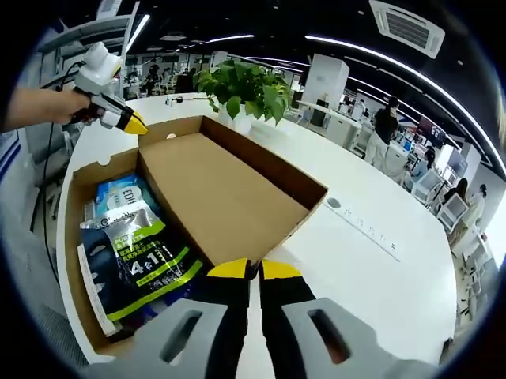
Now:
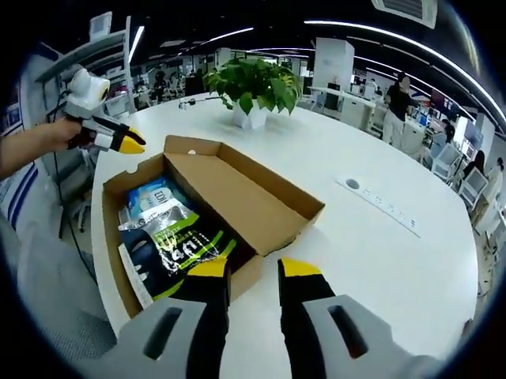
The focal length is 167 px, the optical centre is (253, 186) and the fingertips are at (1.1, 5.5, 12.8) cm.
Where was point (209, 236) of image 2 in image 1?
[173, 251]
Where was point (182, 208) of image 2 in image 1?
[148, 213]
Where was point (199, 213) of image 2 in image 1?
[165, 222]
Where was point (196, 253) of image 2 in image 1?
[157, 270]
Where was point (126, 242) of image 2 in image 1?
[86, 243]
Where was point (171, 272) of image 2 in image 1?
[128, 288]
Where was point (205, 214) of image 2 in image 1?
[171, 224]
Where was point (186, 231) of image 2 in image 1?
[149, 241]
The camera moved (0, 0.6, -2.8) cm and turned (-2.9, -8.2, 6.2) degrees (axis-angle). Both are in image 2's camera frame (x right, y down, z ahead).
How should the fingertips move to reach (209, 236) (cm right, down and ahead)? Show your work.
Same point in image 1: (173, 251)
Lens distortion: too large to triangulate
Depth by eye: about 19.7 cm
Right of the camera: about -5.5 cm
Down from the camera: about 6.2 cm
Offset = (right, down, depth) - fingertips = (-5.5, 6.2, 19.7) - (1.1, 5.5, 12.8) = (-6.6, 0.7, 6.9) cm
Between the fingers? no
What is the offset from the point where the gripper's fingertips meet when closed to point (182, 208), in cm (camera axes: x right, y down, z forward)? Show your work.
Same point in image 1: (148, 213)
Lens distortion: too large to triangulate
Depth by eye: about 24.6 cm
Right of the camera: about -11.4 cm
Down from the camera: about 3.5 cm
Offset = (right, down, depth) - fingertips = (-11.4, 3.5, 24.6) - (1.1, 5.5, 12.8) = (-12.5, -2.0, 11.8) cm
Between the fingers? no
